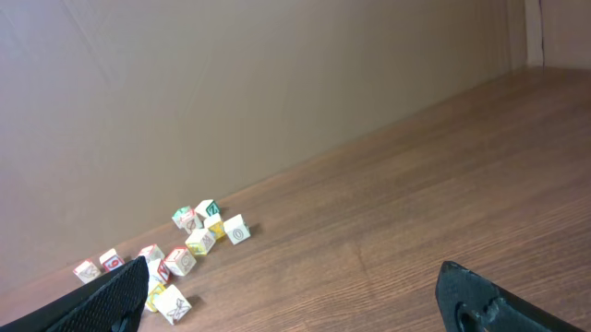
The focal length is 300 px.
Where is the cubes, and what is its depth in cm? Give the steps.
Pixel: (185, 249)
Edges: (170, 271), (190, 252)
Span in pixels = √((190 − 170)² + (271 − 252)²) = 28 px
Physical span ≈ 4.0 cm
Distance from the camera = focal length × physical span / span in pixels = 300 × 4.0 / 28 = 42.9 cm
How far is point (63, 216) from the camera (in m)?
0.632
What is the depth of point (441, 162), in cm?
43.3
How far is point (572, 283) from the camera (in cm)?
23.0
